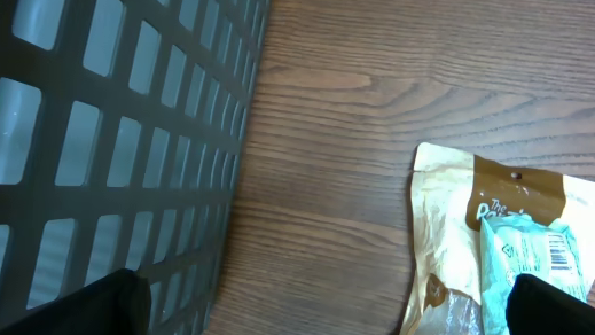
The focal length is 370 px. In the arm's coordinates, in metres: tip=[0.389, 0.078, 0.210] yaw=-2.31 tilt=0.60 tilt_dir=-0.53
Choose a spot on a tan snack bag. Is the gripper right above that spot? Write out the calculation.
Tan snack bag: pixel (469, 188)
Where the gripper would land: (356, 234)
Error right in the picture ≈ 0.085 m
Error up in the picture ≈ 0.036 m
Picture right, in the arm's axes = (cos(yaw), sin(yaw)) = (cos(-2.31), sin(-2.31)) = (-0.674, -0.739)
Picture up, in the arm's axes = (-sin(yaw), cos(yaw)) = (0.739, -0.674)
Move = error right × picture right + error up × picture up = 0.085 × (-0.674, -0.739) + 0.036 × (0.739, -0.674) = (-0.031, -0.087) m
Goal = tip + move = (0.389, 0.078) + (-0.031, -0.087) = (0.358, -0.009) m
Distance to move = √((-0.031)² + (-0.087)²) = 0.092 m
Lined up (within 0.02 m)? 0.092 ≥ 0.02, so no
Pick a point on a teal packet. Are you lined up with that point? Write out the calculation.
Teal packet: pixel (527, 247)
Where the gripper would land: (356, 234)
Error right in the picture ≈ 0.116 m
Error up in the picture ≈ -0.004 m
Picture right, in the arm's axes = (cos(yaw), sin(yaw)) = (cos(-2.31), sin(-2.31)) = (-0.674, -0.739)
Picture up, in the arm's axes = (-sin(yaw), cos(yaw)) = (0.739, -0.674)
Move = error right × picture right + error up × picture up = 0.116 × (-0.674, -0.739) + (-0.004) × (0.739, -0.674) = (-0.081, -0.083) m
Goal = tip + move = (0.389, 0.078) + (-0.081, -0.083) = (0.308, -0.005) m
Distance to move = √((-0.081)² + (-0.083)²) = 0.116 m
Lined up (within 0.02 m)? 0.116 ≥ 0.02, so no
